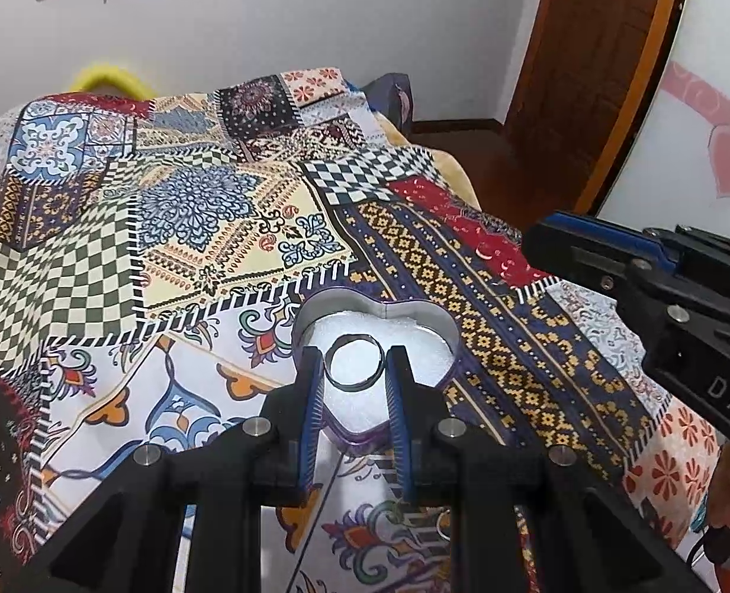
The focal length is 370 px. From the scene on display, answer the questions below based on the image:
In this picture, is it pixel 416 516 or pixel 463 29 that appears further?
pixel 463 29

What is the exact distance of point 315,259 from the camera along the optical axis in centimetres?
28.4

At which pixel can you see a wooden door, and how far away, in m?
(604,34), 1.096 m

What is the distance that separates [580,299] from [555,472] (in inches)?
10.85

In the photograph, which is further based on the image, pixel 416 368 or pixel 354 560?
pixel 416 368

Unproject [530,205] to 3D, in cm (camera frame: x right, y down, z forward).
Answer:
(79.1, -41.8, 156.5)

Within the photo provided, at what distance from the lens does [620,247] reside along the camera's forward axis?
0.323 ft

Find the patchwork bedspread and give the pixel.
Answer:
(214, 217)

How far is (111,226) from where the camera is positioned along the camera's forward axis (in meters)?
0.264

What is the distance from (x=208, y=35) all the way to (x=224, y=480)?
1.395m

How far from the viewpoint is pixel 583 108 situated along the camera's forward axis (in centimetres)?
139.5

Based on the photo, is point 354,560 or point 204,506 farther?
point 354,560

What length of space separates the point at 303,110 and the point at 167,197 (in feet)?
1.356

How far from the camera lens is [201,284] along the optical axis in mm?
251

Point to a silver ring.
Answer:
(354, 386)

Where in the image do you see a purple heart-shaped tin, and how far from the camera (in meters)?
[418,313], 0.227 meters

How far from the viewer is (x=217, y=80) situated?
3.610 feet

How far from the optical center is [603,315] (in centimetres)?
28.2

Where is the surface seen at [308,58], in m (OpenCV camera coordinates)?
(-0.224, -0.938, 1.211)

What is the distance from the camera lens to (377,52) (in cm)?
132.2

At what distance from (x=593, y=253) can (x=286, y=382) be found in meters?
0.184
